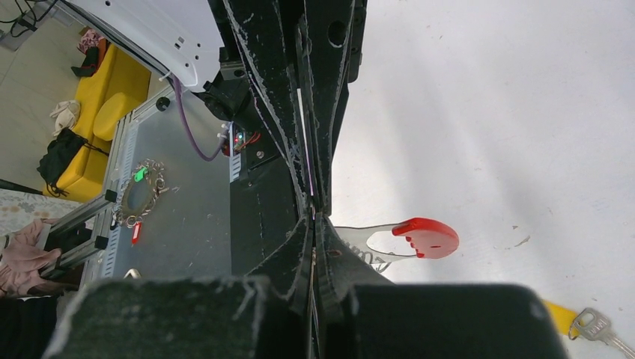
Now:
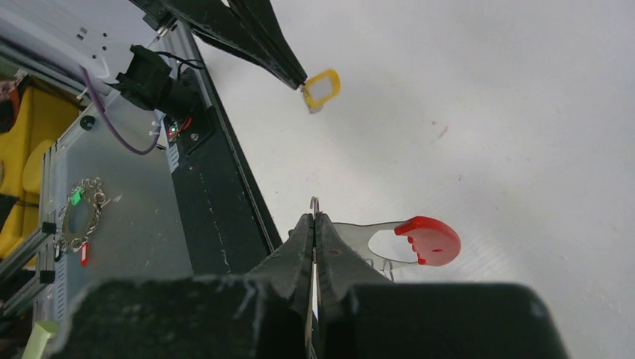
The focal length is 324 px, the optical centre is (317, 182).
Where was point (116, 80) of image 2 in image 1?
[203, 88]
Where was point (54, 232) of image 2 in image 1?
[114, 201]
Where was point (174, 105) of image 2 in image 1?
[249, 118]
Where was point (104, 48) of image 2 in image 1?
[196, 57]
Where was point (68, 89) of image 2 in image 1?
[153, 71]
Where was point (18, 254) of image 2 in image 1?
[80, 212]
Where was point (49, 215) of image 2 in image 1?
[112, 182]
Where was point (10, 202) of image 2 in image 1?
[79, 142]
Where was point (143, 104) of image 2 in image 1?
[223, 114]
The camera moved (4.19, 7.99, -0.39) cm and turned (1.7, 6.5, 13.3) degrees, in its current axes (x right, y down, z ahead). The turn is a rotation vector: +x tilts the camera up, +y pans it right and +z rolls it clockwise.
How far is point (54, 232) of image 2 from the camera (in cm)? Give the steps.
Match in image 1: (114, 201)
Lens distortion: small
Corrected for the turn = (114, 201) rotated by (-1.7, -6.5, -13.3) degrees = (70, 267)
Shift in y = 267 - 232 = 35 px
Pixels from centre = 267 - 182 = 85 px
Depth = (focal length * move down - pixels from centre * move ahead) / shift = (324 * 7.99 - 85 * (-0.39)) / 35 = (2588.76 - (-33.15)) / 35 = 2621.91 / 35 = 74.9 cm
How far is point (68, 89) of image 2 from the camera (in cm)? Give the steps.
Match in image 1: (153, 71)
Lens distortion: small
Corrected for the turn = (153, 71) rotated by (-1.7, -6.5, -13.3) degrees = (84, 122)
Shift in y = 122 - 89 = 33 px
Pixels from centre = 122 - 182 = -60 px
Depth = (focal length * move down - pixels from centre * move ahead) / shift = (324 * 7.99 - (-60) * (-0.39)) / 33 = (2588.76 - 23.4) / 33 = 2565.36 / 33 = 77.7 cm
